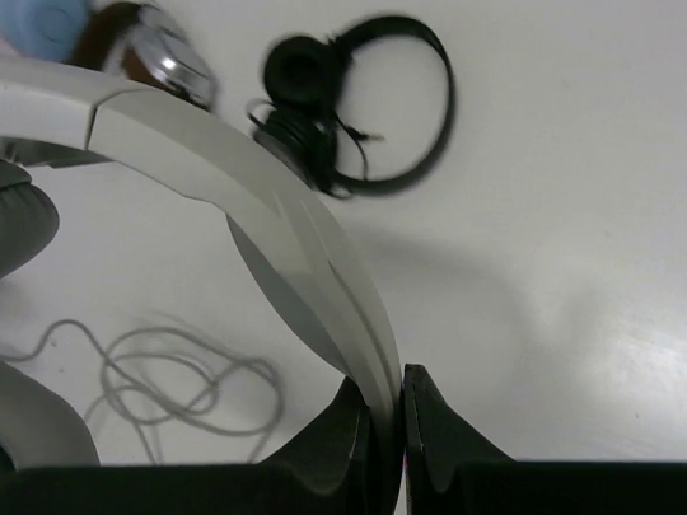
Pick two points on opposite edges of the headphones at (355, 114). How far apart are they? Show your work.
Real size ≈ 14.2 cm
Edge pixels: (337, 36), (373, 193)
Apparent size = √((373 - 337)² + (193 - 36)²) = 161 px
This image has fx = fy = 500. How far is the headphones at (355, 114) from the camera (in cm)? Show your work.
Distance from the camera = focal length · real size / apparent size = 500 · 14.2 / 161 = 44.1 cm
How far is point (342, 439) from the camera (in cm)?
9.1
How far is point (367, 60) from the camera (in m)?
0.442
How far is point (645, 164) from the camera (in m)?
0.366
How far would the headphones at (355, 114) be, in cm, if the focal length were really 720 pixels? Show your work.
Distance from the camera = focal length · real size / apparent size = 720 · 14.2 / 161 = 63.5 cm
